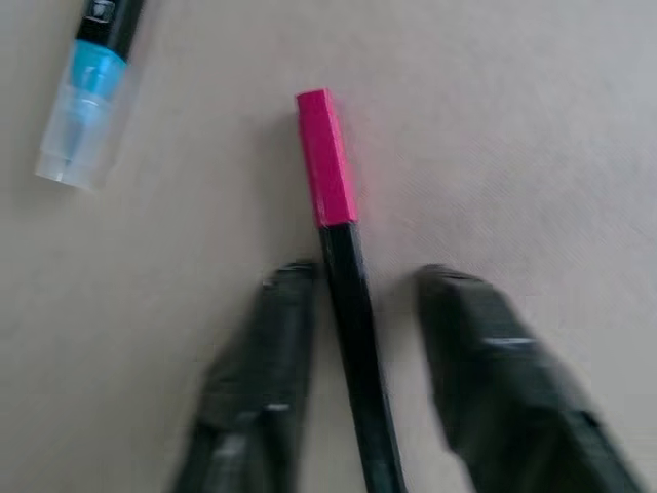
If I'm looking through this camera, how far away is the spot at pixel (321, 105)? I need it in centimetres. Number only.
9.5
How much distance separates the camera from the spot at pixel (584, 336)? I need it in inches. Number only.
3.9
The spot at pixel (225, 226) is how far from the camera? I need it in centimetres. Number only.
10.3
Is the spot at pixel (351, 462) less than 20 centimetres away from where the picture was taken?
Yes.
